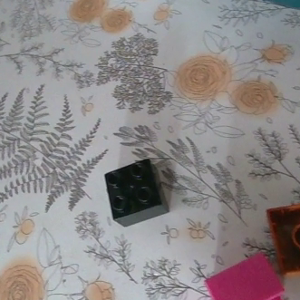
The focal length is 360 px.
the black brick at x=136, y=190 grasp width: 0.030 m
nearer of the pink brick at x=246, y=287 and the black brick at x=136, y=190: the pink brick
